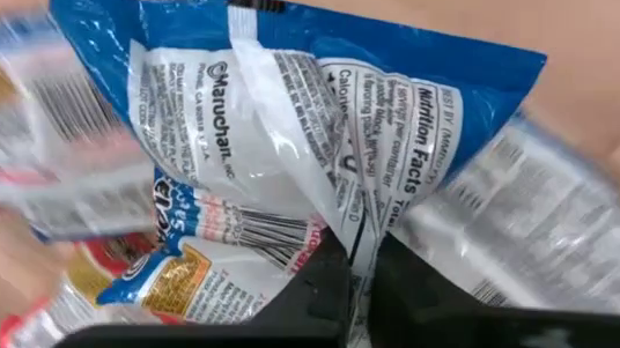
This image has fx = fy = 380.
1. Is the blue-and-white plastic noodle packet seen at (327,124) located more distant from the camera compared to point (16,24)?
No
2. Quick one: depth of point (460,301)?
About 6.3cm
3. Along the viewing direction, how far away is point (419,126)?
About 9.5cm
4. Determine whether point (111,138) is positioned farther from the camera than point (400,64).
Yes
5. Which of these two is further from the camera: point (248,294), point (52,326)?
Point (52,326)
